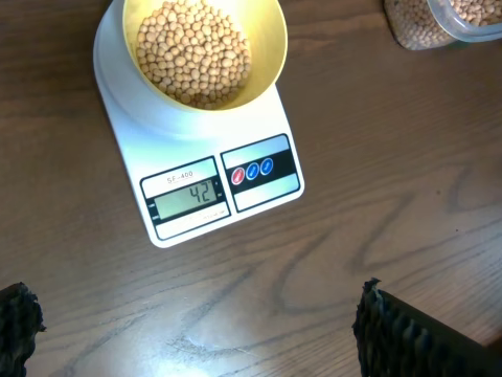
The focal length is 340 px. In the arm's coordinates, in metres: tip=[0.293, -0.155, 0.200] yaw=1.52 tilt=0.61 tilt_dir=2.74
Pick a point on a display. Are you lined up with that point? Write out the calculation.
Display: at (196, 195)
Spot straight below the gripper: (142, 253)
Gap right in the image: about 0.043 m
Gap up in the image: about 0.050 m
Image right, in the arm's axes = (cos(yaw), sin(yaw)) = (cos(1.52), sin(1.52)) = (0.051, 0.999)
Image up, in the arm's axes = (-sin(yaw), cos(yaw)) = (-0.999, 0.051)
Move = gap right * image right + gap up * image up = 0.043 * (0.051, 0.999) + 0.050 * (-0.999, 0.051) = (-0.048, 0.046) m
Target = tip + move = (0.293, -0.155) + (-0.048, 0.046) = (0.245, -0.109) m
Distance to move = sqrt((-0.048)^2 + 0.046^2) = 0.066 m
Lined up (within 0.02 m)? 0.066 >= 0.02, so no
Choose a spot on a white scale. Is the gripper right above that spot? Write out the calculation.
White scale: at (212, 163)
Spot straight below the gripper: (142, 253)
Gap right in the image: about 0.056 m
Gap up in the image: about 0.078 m
Image right, in the arm's axes = (cos(yaw), sin(yaw)) = (cos(1.52), sin(1.52)) = (0.051, 0.999)
Image up, in the arm's axes = (-sin(yaw), cos(yaw)) = (-0.999, 0.051)
Move = gap right * image right + gap up * image up = 0.056 * (0.051, 0.999) + 0.078 * (-0.999, 0.051) = (-0.075, 0.060) m
Target = tip + move = (0.293, -0.155) + (-0.075, 0.060) = (0.218, -0.095) m
Distance to move = sqrt((-0.075)^2 + 0.060^2) = 0.096 m
Lined up (within 0.02 m)? 0.096 >= 0.02, so no
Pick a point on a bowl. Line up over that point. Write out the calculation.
Bowl: at (264, 46)
Spot straight below the gripper: (142, 253)
Gap right in the image: about 0.086 m
Gap up in the image: about 0.167 m
Image right, in the arm's axes = (cos(yaw), sin(yaw)) = (cos(1.52), sin(1.52)) = (0.051, 0.999)
Image up, in the arm's axes = (-sin(yaw), cos(yaw)) = (-0.999, 0.051)
Move = gap right * image right + gap up * image up = 0.086 * (0.051, 0.999) + 0.167 * (-0.999, 0.051) = (-0.162, 0.094) m
Target = tip + move = (0.293, -0.155) + (-0.162, 0.094) = (0.131, -0.061) m
Distance to move = sqrt((-0.162)^2 + 0.094^2) = 0.187 m
Lined up already (within 0.02 m)? 0.187 >= 0.02, so no
